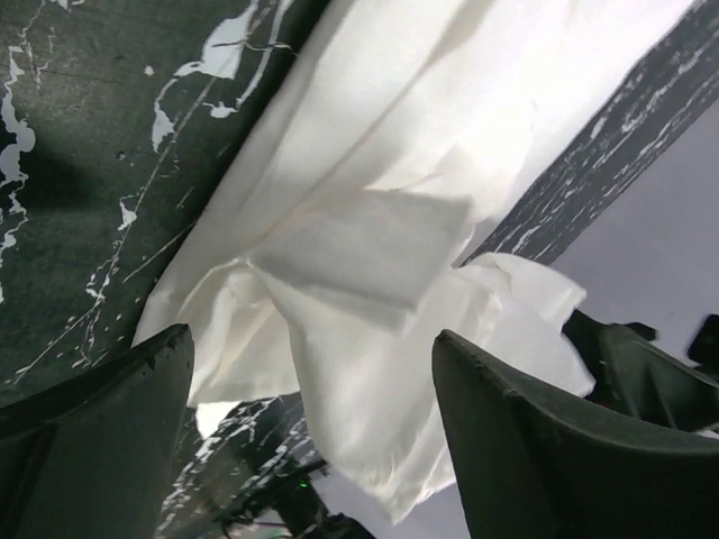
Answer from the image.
Input: From where this photo was taken, how far away is the cloth at [356, 226], in mm?
Output: The camera is 172 millimetres from the cloth at [356, 226].
Input: Which is closest to the camera between the surface at [680, 339] and the surface at [16, 32]?
Output: The surface at [16, 32], by the look of it.
Input: Which is nearer to the camera, would you say: the surface at [492, 492] or the surface at [408, 240]?
Output: The closer one is the surface at [492, 492].
Input: Say whether the surface at [679, 65] sits closer to the lens than the surface at [689, 312] does.
Output: yes
Input: i need the depth for the surface at [518, 501]
Answer in mm.
Output: The surface at [518, 501] sits about 86 millimetres away.
